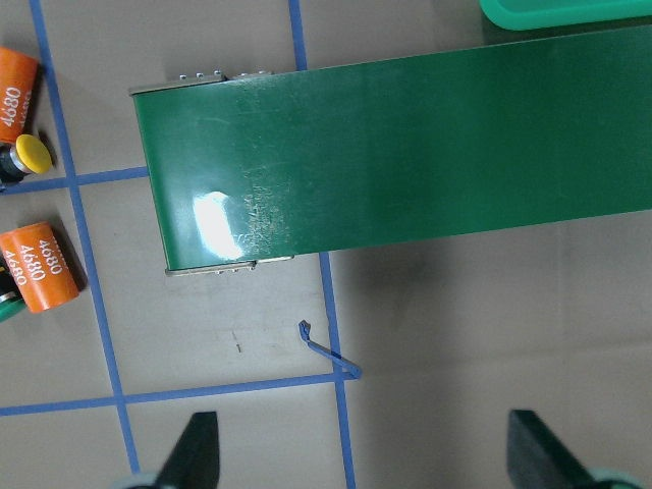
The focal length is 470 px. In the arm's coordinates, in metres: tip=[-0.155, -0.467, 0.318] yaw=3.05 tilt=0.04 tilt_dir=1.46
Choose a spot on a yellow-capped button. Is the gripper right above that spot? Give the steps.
Yellow-capped button: at (33, 153)
Going straight down, the gripper lands at: (343, 254)
Error right in the picture ≈ -0.290 m
Error up in the picture ≈ 0.107 m
Picture right, in the arm's axes = (cos(yaw), sin(yaw)) = (cos(3.05), sin(3.05)) = (-0.996, 0.091)
Picture up, in the arm's axes = (-sin(yaw), cos(yaw)) = (-0.091, -0.996)
Move = error right × picture right + error up × picture up = -0.290 × (-0.996, 0.091) + 0.107 × (-0.091, -0.996) = (0.279, -0.133) m
Target = tip + move = (-0.155, -0.467) + (0.279, -0.133) = (0.124, -0.600) m
Distance to move = √(0.279² + (-0.133)²) = 0.309 m
Lined up (within 0.02 m)? 0.309 ≥ 0.02, so no
